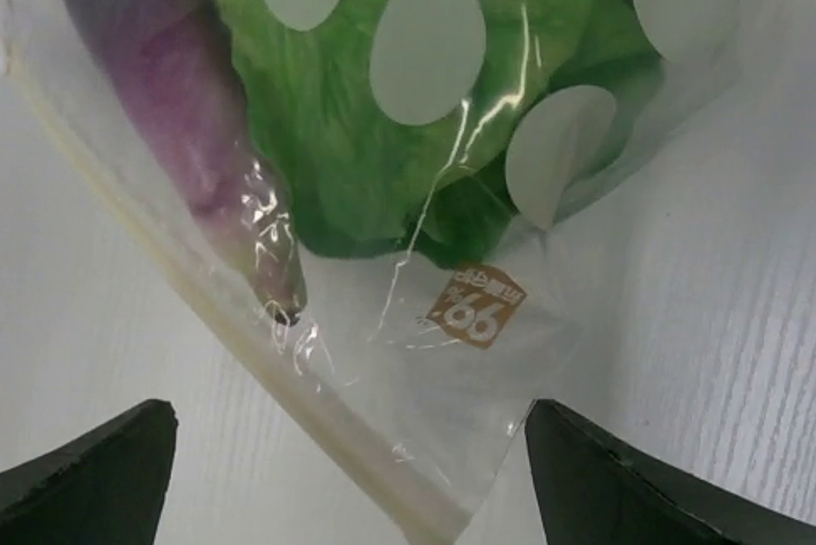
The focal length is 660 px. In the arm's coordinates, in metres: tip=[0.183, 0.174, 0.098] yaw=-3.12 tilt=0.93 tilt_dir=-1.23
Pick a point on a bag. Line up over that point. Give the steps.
Bag: at (344, 118)
Going straight down, the gripper lands at: (385, 401)
Error right in the image ≈ -0.003 m
Error up in the image ≈ 0.068 m
Image right, in the arm's axes = (cos(yaw), sin(yaw)) = (cos(-3.12), sin(-3.12)) = (-1.000, -0.022)
Image up, in the arm's axes = (-sin(yaw), cos(yaw)) = (0.022, -1.000)
Move = error right × image right + error up × image up = -0.003 × (-1.000, -0.022) + 0.068 × (0.022, -1.000) = (0.004, -0.068) m
Target = tip + move = (0.183, 0.174) + (0.004, -0.068) = (0.187, 0.106) m
Length of the move = √(0.004² + (-0.068)²) = 0.068 m
Lined up already (within 0.02 m)? 0.068 ≥ 0.02, so no
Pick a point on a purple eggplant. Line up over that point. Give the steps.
Purple eggplant: at (143, 15)
Going straight down, the gripper lands at: (385, 401)
Error right in the image ≈ -0.073 m
Error up in the image ≈ 0.110 m
Image right, in the arm's axes = (cos(yaw), sin(yaw)) = (cos(-3.12), sin(-3.12)) = (-1.000, -0.022)
Image up, in the arm's axes = (-sin(yaw), cos(yaw)) = (0.022, -1.000)
Move = error right × image right + error up × image up = -0.073 × (-1.000, -0.022) + 0.110 × (0.022, -1.000) = (0.075, -0.108) m
Target = tip + move = (0.183, 0.174) + (0.075, -0.108) = (0.258, 0.066) m
Length of the move = √(0.075² + (-0.108)²) = 0.131 m
Lined up already (within 0.02 m)? 0.131 ≥ 0.02, so no
